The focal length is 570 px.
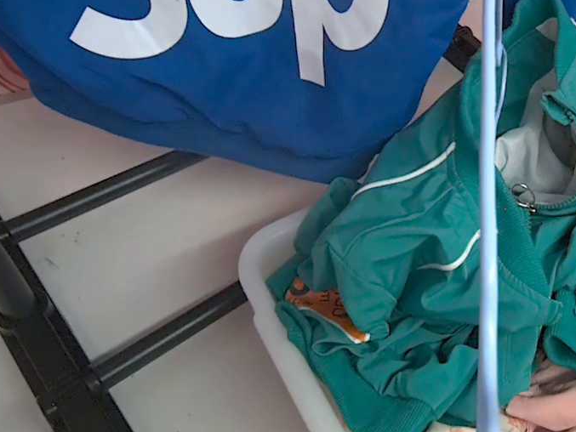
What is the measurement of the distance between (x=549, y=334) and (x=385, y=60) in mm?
214

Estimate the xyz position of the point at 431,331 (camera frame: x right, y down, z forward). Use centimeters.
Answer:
(10.0, 7.6, 39.2)

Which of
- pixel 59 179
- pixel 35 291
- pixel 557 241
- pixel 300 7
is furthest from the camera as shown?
pixel 59 179

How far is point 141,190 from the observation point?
0.628 meters

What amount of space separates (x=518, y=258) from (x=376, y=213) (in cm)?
9.3

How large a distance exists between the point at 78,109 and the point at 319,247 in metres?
0.231

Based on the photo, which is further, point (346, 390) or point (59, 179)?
point (59, 179)

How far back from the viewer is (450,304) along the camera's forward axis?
0.351m

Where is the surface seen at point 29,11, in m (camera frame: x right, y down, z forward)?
(-0.150, -0.121, 0.425)

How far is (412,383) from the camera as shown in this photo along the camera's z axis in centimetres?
36.5

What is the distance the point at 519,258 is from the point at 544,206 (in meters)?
0.059

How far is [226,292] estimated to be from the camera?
0.519m

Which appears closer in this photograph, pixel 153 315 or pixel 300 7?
pixel 300 7

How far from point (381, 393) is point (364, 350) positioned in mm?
28

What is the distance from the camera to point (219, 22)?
431mm

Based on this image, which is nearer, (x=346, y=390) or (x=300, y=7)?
(x=346, y=390)

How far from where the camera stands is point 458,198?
14.00 inches

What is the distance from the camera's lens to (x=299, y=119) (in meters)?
0.467

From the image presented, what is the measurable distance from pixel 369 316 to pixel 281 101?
0.595 feet

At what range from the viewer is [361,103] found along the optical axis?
0.436 m

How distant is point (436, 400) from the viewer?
0.361m

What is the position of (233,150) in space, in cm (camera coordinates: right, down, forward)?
(-3.8, -5.1, 51.1)

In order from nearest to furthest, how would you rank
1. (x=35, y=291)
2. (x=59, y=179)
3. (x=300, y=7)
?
(x=300, y=7)
(x=35, y=291)
(x=59, y=179)
